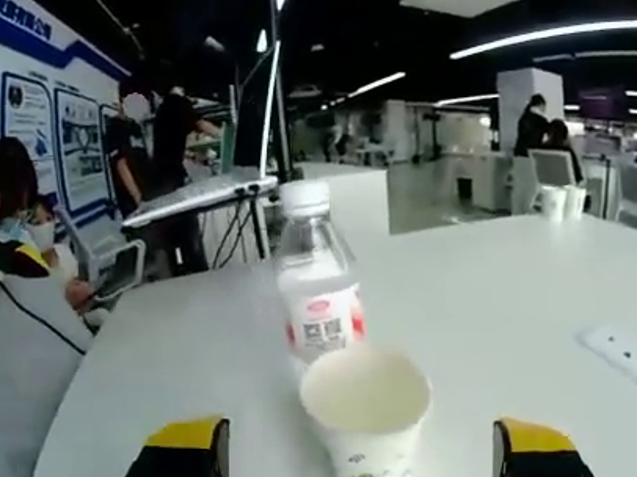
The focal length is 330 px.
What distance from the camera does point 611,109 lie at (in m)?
2.09

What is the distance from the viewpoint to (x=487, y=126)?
474.0cm

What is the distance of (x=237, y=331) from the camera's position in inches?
15.06

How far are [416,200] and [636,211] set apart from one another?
3.22 metres

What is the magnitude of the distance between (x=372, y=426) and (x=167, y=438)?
0.305ft

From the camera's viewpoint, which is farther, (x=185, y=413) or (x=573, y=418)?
(x=185, y=413)

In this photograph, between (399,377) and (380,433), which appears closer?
(380,433)

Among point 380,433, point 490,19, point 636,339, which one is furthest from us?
point 490,19

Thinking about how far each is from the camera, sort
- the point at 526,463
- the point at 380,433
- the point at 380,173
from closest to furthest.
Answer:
the point at 526,463 → the point at 380,433 → the point at 380,173

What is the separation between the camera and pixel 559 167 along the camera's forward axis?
2.09 metres

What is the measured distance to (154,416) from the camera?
0.25 meters

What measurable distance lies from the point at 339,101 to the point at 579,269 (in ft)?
15.91

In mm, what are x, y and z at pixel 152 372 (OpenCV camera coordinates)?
(-188, 141, 313)

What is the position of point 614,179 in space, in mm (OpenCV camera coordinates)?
(2829, -702, 2246)

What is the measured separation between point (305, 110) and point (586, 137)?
3.79 m

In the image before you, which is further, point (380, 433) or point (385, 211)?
point (385, 211)

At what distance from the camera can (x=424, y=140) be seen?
16.152 ft

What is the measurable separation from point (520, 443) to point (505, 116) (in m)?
5.76

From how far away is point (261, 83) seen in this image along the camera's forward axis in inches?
22.33

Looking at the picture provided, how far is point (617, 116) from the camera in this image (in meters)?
2.04

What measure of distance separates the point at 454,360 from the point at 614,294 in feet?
0.98

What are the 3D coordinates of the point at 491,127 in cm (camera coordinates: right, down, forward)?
(278.1, -192.2, 474.0)

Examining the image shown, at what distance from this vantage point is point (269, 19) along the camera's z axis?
60.8cm
